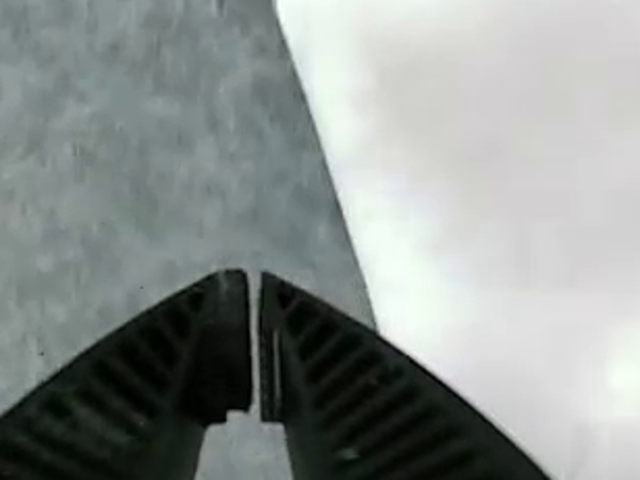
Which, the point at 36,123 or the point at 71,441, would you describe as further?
the point at 36,123

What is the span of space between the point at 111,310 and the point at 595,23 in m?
0.11

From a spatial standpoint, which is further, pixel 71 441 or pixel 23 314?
pixel 23 314

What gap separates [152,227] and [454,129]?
0.205 feet

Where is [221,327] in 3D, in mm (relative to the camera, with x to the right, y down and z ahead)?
(-13, 11, 121)

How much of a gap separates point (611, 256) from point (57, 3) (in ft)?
0.40

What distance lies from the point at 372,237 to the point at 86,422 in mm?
97

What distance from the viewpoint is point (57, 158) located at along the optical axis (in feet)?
0.60

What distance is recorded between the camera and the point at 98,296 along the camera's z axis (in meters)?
0.19

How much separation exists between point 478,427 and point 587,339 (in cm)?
10.1

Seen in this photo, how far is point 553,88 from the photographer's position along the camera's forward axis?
187mm

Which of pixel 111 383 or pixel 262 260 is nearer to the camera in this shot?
pixel 111 383

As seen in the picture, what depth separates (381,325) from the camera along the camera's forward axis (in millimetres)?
192

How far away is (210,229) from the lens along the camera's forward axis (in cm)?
18.7

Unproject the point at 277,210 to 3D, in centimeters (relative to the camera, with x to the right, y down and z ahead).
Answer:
(-0.8, -0.6, 18.7)

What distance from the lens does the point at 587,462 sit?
19.9 centimetres

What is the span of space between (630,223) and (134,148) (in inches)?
3.93

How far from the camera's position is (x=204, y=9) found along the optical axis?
0.592 ft

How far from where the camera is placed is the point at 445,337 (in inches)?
7.62

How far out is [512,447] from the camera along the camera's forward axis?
98mm

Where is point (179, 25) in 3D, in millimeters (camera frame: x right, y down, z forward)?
(-27, -42, 181)
